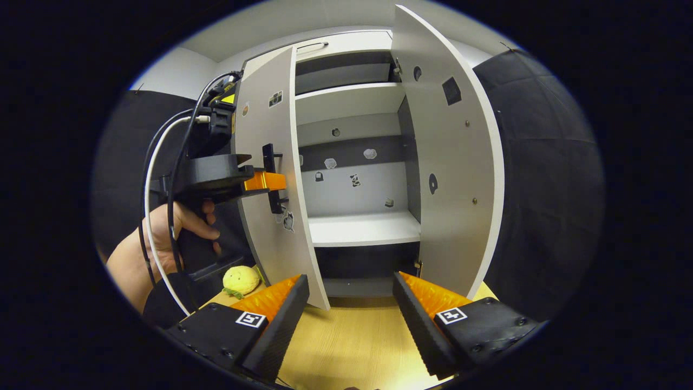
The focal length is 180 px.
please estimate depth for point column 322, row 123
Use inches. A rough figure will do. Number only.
25

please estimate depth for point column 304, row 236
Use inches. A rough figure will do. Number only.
12

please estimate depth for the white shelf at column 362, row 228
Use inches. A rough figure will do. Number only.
21

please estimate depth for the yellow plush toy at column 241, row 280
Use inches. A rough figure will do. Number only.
23

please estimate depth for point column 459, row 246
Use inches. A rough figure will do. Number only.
8

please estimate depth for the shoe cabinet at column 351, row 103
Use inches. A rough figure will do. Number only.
19

